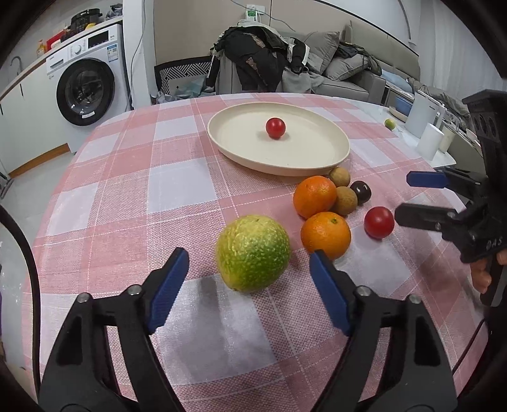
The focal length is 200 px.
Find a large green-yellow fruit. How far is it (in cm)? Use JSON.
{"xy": [253, 253], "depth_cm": 12.9}
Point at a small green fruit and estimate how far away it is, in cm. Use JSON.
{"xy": [390, 124], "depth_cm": 69.2}
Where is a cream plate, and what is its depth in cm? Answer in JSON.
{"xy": [279, 166], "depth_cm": 22.2}
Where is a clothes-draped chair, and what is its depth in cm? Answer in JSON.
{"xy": [253, 63], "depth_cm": 91.2}
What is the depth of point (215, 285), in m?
0.15
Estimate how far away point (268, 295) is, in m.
0.15
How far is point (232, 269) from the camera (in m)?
0.13
